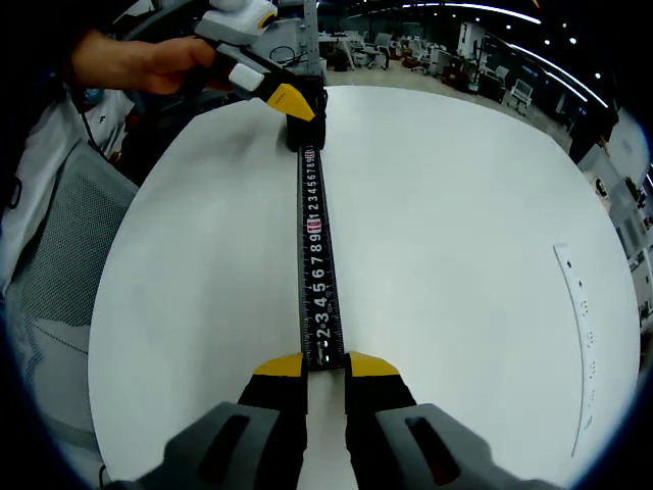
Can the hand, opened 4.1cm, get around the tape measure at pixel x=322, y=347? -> yes
